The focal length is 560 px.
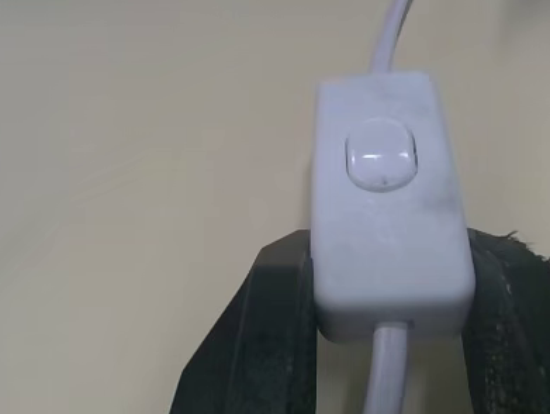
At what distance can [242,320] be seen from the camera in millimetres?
70

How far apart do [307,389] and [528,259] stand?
34mm

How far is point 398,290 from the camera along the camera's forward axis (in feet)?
0.24

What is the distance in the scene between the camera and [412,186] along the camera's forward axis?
0.08 metres

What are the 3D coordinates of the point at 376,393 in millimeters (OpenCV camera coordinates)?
(14, 26, 76)

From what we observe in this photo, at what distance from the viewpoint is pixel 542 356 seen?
60mm

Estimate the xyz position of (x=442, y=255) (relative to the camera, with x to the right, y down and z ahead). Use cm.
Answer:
(2.4, 0.7, 7.7)

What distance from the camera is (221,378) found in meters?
0.07

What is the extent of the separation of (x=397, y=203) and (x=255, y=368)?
33 millimetres

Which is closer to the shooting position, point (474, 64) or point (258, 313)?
point (258, 313)

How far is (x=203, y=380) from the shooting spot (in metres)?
0.07

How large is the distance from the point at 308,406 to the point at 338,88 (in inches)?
2.36

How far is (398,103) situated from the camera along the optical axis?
0.319ft

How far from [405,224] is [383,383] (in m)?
0.02

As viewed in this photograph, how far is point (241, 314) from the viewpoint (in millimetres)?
71

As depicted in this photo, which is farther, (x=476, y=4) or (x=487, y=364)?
(x=476, y=4)

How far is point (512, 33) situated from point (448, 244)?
0.10 m

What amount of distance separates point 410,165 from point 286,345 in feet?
0.12

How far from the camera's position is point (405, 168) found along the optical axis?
8.6 cm

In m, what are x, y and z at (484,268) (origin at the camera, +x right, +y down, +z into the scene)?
(0.029, 0.008, 0.074)

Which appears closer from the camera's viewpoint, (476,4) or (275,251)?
(275,251)
